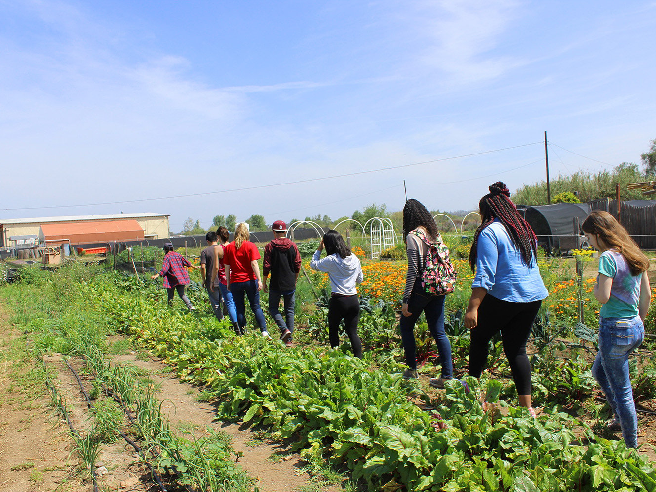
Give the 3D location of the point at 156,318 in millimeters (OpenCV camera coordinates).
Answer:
(-2551, 1082, 6912)

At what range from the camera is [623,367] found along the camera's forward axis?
2707mm

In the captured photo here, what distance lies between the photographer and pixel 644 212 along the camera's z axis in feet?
53.6

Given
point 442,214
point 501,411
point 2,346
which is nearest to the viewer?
point 501,411

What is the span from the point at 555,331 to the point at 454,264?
14.3 feet

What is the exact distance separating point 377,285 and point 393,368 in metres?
3.02

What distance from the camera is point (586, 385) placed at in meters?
3.43

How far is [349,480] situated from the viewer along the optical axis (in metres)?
2.66

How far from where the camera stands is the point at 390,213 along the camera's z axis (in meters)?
38.8

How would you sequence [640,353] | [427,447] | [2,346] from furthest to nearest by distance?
1. [2,346]
2. [640,353]
3. [427,447]

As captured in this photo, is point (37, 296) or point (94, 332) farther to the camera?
point (37, 296)

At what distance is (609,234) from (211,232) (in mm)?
4910

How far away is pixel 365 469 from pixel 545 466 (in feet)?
2.97

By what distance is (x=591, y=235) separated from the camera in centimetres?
288

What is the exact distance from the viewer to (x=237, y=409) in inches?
148

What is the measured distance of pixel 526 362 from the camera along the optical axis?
10.2ft

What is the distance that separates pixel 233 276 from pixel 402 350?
2.18 meters

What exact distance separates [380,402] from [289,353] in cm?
133

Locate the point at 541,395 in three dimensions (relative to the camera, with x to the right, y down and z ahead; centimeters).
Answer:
(161, 113, 358)

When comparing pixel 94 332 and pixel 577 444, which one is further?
pixel 94 332

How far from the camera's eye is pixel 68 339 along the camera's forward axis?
6368mm

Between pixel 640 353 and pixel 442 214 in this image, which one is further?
pixel 442 214

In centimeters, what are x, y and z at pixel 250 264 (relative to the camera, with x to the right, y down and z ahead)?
(-94, 23, 564)
